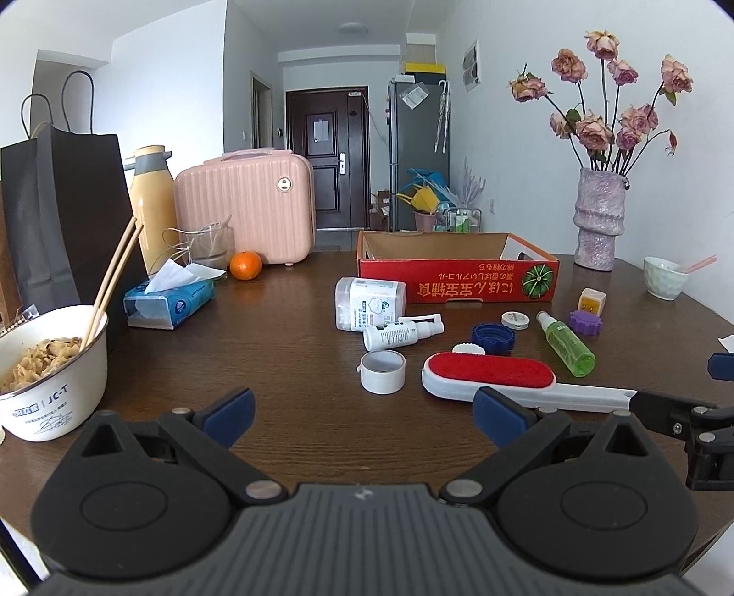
estimated 3D distance, the point at (x=224, y=215) to the point at (x=292, y=393): 49 cm
sensor-to-point at (x=518, y=150) distance: 153 cm
larger camera distance the point at (x=180, y=147) or the white tape roll: the point at (x=180, y=147)
